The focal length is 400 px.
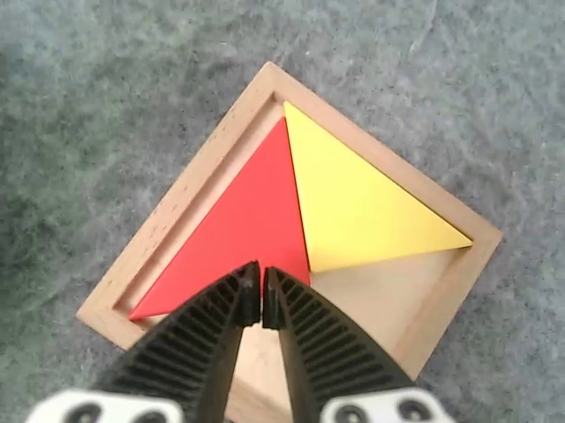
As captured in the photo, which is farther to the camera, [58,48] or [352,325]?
[58,48]

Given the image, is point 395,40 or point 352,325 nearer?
point 352,325

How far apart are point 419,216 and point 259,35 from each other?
10.1 cm

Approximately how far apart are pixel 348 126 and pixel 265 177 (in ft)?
0.133

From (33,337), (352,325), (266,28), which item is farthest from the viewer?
(266,28)

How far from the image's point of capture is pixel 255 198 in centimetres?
15.5

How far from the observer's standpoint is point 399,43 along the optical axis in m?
0.176

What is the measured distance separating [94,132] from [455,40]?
160mm

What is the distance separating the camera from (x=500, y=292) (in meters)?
0.174

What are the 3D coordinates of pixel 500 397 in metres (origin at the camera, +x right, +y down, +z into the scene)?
(0.094, 0.081, 0.170)

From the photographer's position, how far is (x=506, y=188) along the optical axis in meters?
0.177

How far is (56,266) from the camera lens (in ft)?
0.504

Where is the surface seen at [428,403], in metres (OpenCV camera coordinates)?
(0.028, 0.037, 0.075)

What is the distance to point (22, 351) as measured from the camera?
150mm

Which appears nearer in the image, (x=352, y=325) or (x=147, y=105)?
(x=352, y=325)

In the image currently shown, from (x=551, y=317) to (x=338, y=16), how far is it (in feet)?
0.529

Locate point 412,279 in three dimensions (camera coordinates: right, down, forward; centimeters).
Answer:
(5.6, 3.0, 16.8)

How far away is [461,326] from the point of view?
17.1cm

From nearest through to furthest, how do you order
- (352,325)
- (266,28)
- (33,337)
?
(352,325), (33,337), (266,28)

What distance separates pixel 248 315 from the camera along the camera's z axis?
11.6cm

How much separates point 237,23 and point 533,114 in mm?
137

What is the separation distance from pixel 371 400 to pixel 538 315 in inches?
5.45

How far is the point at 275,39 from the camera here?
171 mm
